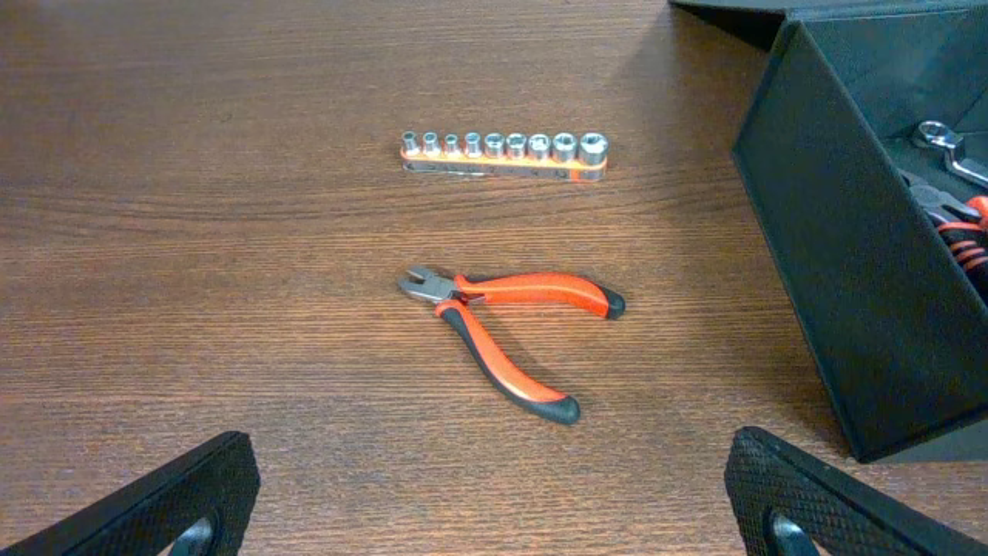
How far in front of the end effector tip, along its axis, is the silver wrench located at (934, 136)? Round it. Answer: 21 cm
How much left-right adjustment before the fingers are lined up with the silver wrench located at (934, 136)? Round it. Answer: right by 24 cm
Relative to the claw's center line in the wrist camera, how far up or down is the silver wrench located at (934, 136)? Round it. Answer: up by 2 cm
